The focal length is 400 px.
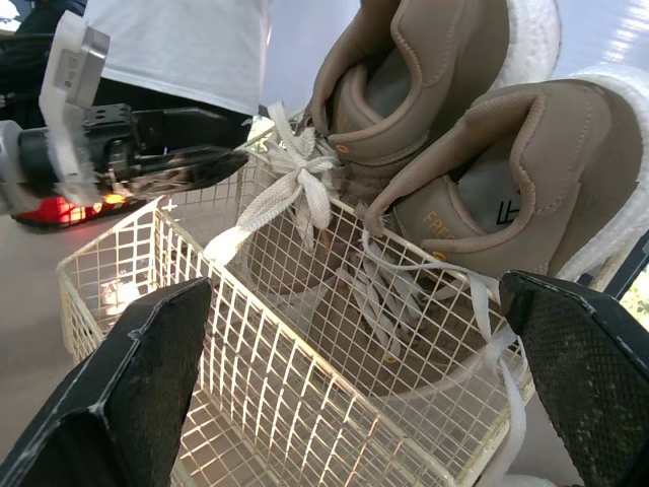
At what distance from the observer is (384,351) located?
260 millimetres

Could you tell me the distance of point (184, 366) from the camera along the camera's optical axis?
82 mm

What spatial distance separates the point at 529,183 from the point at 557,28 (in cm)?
9.4

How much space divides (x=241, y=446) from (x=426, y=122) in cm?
24.0

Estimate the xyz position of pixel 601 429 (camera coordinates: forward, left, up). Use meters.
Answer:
(0.066, -0.047, -0.031)

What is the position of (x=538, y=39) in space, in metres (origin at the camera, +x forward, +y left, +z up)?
(0.189, -0.103, 0.100)

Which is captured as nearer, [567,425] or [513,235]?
[567,425]

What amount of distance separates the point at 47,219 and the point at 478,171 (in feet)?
1.54

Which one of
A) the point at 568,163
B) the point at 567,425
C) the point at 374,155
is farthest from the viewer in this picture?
the point at 374,155

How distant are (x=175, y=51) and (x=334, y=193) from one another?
2.188 feet

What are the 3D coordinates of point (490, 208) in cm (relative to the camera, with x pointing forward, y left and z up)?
(20.7, -8.7, 2.0)

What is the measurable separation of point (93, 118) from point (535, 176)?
0.825 ft

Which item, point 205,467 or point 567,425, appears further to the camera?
point 205,467

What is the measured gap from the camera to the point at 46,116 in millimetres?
232

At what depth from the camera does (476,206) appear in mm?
206

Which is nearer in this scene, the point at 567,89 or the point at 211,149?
the point at 567,89

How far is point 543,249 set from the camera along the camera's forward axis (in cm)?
17.2

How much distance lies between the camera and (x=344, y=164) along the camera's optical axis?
236 millimetres

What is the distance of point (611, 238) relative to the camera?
0.18 meters

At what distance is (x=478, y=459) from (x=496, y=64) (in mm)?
182

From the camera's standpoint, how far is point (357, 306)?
0.883 feet

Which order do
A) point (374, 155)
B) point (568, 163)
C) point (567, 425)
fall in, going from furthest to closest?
point (374, 155)
point (568, 163)
point (567, 425)

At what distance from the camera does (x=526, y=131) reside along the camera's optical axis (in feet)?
0.49
